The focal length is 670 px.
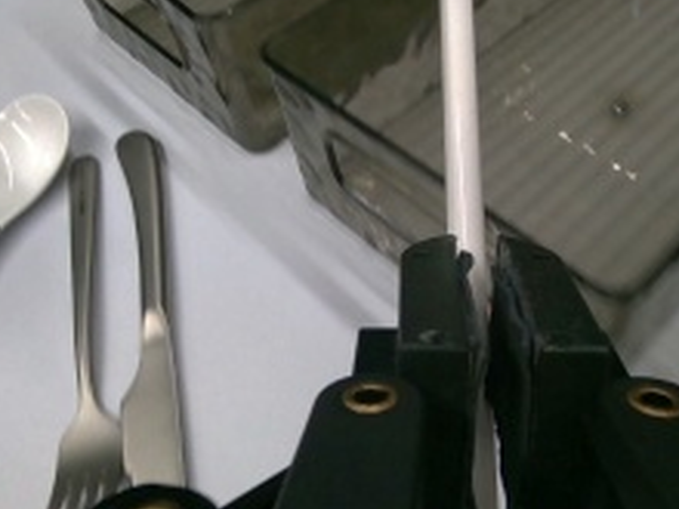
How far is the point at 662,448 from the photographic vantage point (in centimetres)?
6.1

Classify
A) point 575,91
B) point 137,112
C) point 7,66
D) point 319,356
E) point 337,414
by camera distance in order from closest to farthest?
point 337,414 < point 319,356 < point 575,91 < point 137,112 < point 7,66

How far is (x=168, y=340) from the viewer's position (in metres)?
0.258

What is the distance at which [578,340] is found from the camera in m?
0.074

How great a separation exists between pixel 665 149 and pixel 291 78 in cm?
16.3

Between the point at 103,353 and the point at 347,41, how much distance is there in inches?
6.03

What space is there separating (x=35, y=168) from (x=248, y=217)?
0.104m

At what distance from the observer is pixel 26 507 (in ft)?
0.774

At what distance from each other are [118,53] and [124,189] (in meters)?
0.101

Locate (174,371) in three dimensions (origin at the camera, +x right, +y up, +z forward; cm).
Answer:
(-5.9, -4.3, 25.1)

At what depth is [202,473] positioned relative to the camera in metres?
0.231

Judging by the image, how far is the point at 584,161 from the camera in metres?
0.278

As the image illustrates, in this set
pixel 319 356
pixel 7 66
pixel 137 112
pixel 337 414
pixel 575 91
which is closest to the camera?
pixel 337 414

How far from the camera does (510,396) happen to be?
8.3 cm

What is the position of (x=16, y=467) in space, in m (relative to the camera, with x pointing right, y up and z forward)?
(-0.111, -0.074, 0.245)

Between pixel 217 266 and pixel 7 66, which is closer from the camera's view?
pixel 217 266

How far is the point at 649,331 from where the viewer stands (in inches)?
8.66

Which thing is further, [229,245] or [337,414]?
[229,245]

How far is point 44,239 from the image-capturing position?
0.992ft

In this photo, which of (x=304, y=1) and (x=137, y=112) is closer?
(x=304, y=1)

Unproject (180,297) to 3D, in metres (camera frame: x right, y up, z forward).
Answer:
(-0.062, -0.017, 0.273)

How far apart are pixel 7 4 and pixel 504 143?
313 millimetres

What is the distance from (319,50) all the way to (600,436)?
21.4cm
